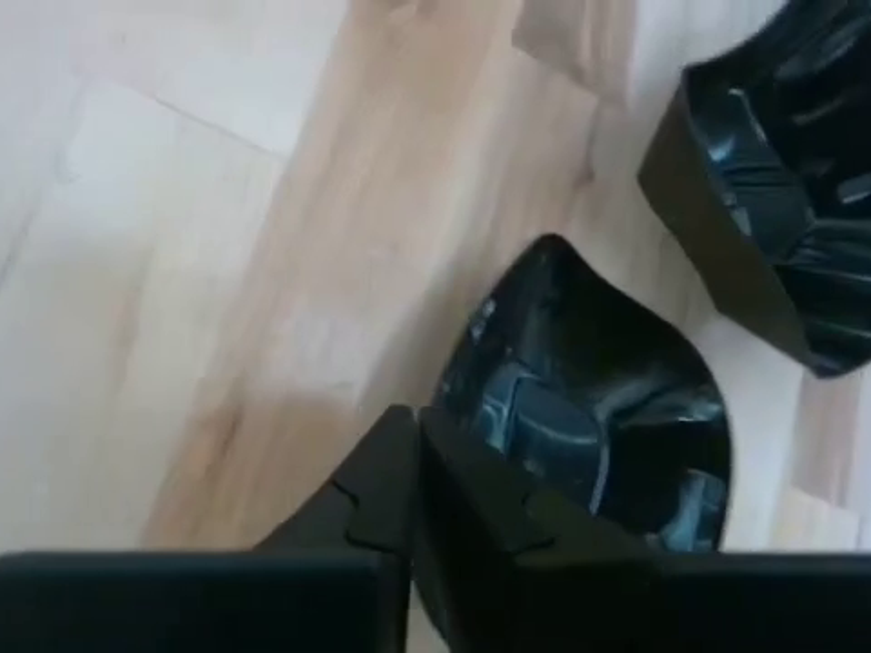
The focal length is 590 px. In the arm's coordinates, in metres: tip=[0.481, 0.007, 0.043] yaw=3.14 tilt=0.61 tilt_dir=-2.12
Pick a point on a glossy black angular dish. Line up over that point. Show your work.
Glossy black angular dish: at (792, 164)
Where the gripper would land: (358, 427)
Offset right in the picture ≈ 0.105 m
Offset up in the picture ≈ 0.067 m
Picture right, in the arm's axes = (cos(yaw), sin(yaw)) = (cos(3.14), sin(3.14)) = (-1.000, 0.002)
Picture up, in the arm's axes = (-sin(yaw), cos(yaw)) = (-0.002, -1.000)
Move = offset right × picture right + offset up × picture up = 0.105 × (-1.000, 0.002) + 0.067 × (-0.002, -1.000) = (-0.105, -0.067) m
Target = tip + move = (0.481, 0.007) + (-0.105, -0.067) = (0.376, -0.060) m
Length of the move = √((-0.105)² + (-0.067)²) = 0.125 m
Already lined up (within 0.02 m)? 0.125 ≥ 0.02, so no
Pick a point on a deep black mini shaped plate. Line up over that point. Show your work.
Deep black mini shaped plate: at (579, 387)
Where the gripper would land: (358, 427)
Offset right in the picture ≈ 0.041 m
Offset up in the picture ≈ 0.009 m
Picture right, in the arm's axes = (cos(yaw), sin(yaw)) = (cos(3.14), sin(3.14)) = (-1.000, 0.002)
Picture up, in the arm's axes = (-sin(yaw), cos(yaw)) = (-0.002, -1.000)
Move = offset right × picture right + offset up × picture up = 0.041 × (-1.000, 0.002) + 0.009 × (-0.002, -1.000) = (-0.041, -0.009) m
Target = tip + move = (0.481, 0.007) + (-0.041, -0.009) = (0.440, -0.002) m
Length of the move = √((-0.041)² + (-0.009)²) = 0.042 m
Already lined up (within 0.02 m)? 0.042 ≥ 0.02, so no
